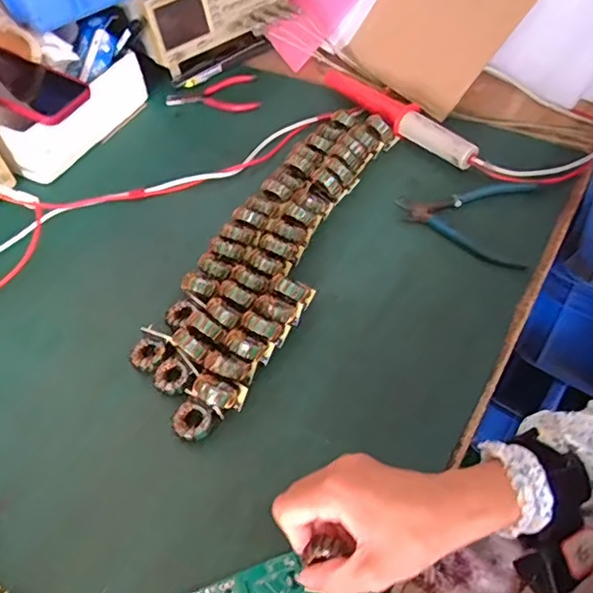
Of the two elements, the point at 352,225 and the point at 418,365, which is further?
the point at 352,225

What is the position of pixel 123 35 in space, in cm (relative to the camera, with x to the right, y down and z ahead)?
(-21.7, -32.7, 69.4)

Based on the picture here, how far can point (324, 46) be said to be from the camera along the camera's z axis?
76.2 centimetres

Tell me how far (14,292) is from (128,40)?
356 millimetres

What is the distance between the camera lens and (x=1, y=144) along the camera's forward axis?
25.15 inches

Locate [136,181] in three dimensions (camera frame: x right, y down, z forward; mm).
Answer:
(-197, -141, 678)

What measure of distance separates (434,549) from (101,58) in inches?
26.79

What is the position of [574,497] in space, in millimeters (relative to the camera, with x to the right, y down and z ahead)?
(184, 133, 359)

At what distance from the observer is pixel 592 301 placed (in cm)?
61.5

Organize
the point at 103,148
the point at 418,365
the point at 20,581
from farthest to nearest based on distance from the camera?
the point at 103,148 → the point at 418,365 → the point at 20,581

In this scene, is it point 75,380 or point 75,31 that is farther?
point 75,31

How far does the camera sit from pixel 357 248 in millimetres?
572

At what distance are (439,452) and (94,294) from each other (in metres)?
0.366

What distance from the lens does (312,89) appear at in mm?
765

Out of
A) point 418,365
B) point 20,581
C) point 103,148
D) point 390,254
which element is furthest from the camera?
point 103,148

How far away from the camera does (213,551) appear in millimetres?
406

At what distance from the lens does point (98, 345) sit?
1.721 ft

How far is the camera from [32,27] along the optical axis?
649 mm

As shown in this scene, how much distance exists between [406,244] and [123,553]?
14.83 inches

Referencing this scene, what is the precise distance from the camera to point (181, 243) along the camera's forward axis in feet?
1.933

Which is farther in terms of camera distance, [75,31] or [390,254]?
[75,31]

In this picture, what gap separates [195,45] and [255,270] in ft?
1.264

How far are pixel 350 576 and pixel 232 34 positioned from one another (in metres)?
0.678
